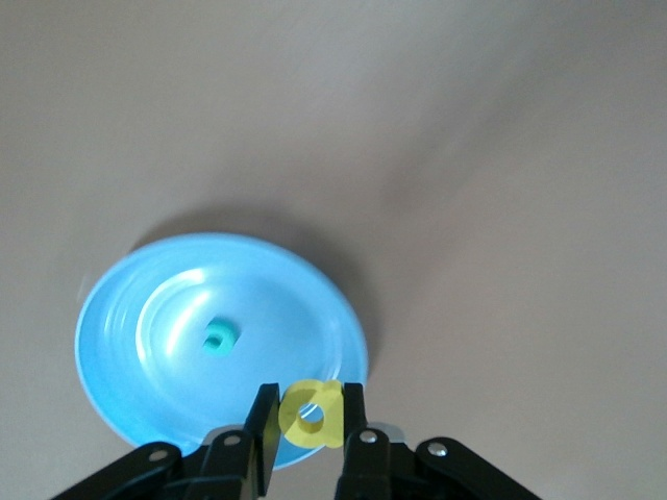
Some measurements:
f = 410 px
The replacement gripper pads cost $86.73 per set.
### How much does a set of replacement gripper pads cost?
A set of replacement gripper pads costs $86.73.

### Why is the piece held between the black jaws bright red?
It's yellow, not red.

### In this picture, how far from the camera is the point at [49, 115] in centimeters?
23.9cm

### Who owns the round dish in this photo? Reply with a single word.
Unknown

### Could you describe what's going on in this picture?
A black gripper holds a yellow piece with a hole in it over the edge of a round blue plate. A small teal piece sits on the plate, which rests on a plain greyish surface with soft shadows.

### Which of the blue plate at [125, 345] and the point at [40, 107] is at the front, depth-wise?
The point at [40, 107]

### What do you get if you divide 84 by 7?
It's 12.

